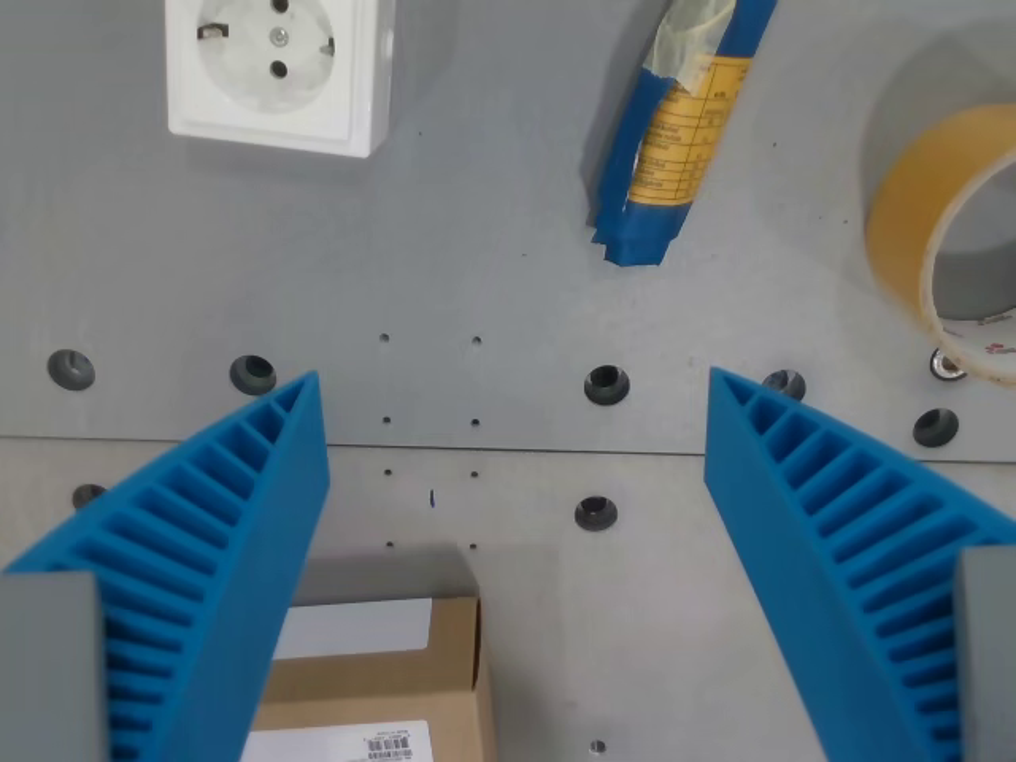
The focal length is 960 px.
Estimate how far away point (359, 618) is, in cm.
41.1
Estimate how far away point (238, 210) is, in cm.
35.1
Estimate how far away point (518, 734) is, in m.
0.464
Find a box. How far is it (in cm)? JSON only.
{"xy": [381, 691], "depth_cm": 36.8}
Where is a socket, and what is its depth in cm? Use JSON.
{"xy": [281, 72], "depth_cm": 29.9}
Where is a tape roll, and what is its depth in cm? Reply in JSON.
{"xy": [937, 238], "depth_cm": 30.5}
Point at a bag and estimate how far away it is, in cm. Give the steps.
Position in the image: (675, 135)
Edge pixels: (628, 104), (718, 141)
Apparent size = √((718 − 628)² + (141 − 104)²) = 97 px
Real size ≈ 3.3 cm
Depth = focal length × real size / apparent size = 960 × 3.3 / 97 = 32.7 cm
